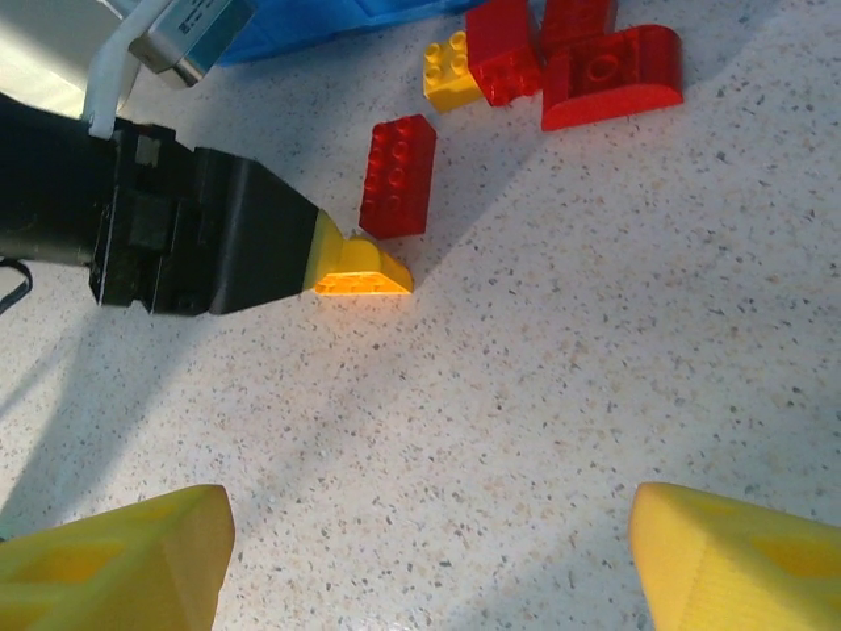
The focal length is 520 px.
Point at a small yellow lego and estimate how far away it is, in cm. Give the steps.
Pixel: (450, 72)
Edges: (438, 42), (456, 106)
Span in the image = sqrt((456 - 438)^2 + (106 - 42)^2) = 66 px
Real span ≈ 3.5 cm
Depth = focal length * real span / span in the image = 520 * 3.5 / 66 = 27.6 cm
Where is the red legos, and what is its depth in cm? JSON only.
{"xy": [611, 79], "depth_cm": 22.7}
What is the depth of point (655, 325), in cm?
20.9
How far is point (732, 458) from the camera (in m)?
0.184
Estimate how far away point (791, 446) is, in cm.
17.7
